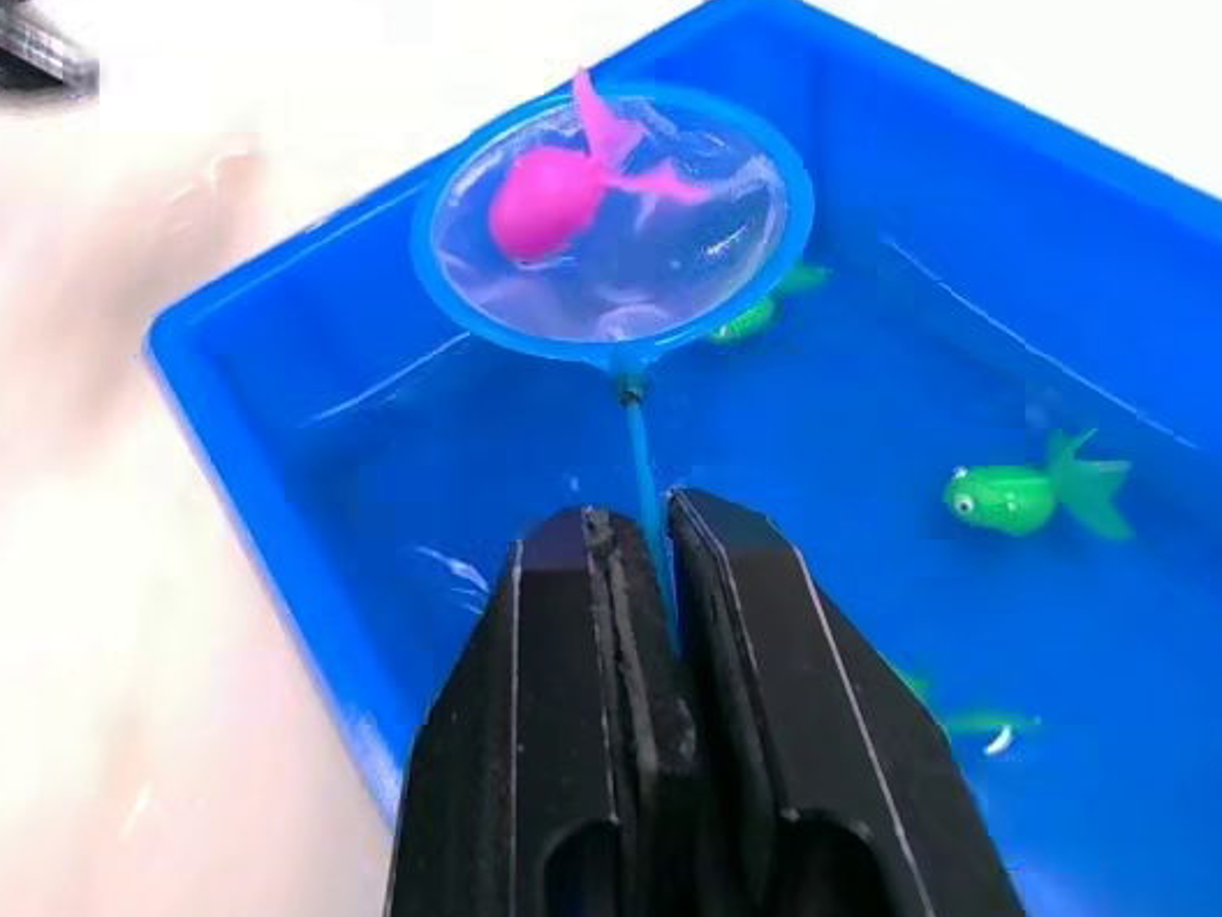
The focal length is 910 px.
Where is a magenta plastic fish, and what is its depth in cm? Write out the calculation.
Position in the image: (545, 200)
Edge pixels: (516, 261), (644, 133)
Span in pixels = √((644 − 516)² + (261 − 133)²) = 181 px
Actual span ≈ 3.6 cm
Depth = focal length × actual span ÷ span in pixels = 910 × 3.6 ÷ 181 = 18.1 cm
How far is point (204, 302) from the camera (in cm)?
22.7
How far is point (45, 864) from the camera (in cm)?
23.1
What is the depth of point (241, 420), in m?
0.21
